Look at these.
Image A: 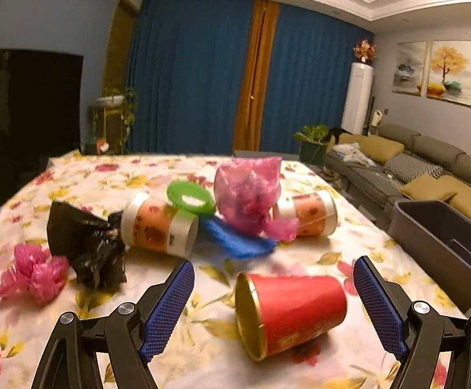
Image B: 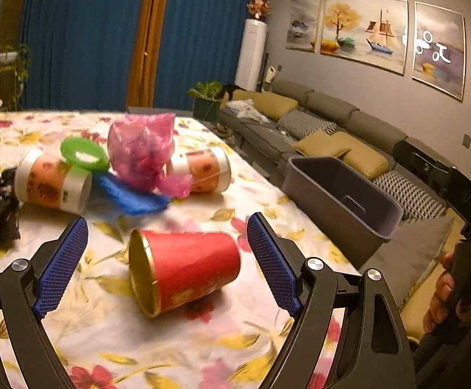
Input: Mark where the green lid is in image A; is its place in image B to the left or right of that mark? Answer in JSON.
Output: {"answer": "left"}
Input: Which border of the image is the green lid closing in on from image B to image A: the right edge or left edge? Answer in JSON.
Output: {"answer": "right edge"}
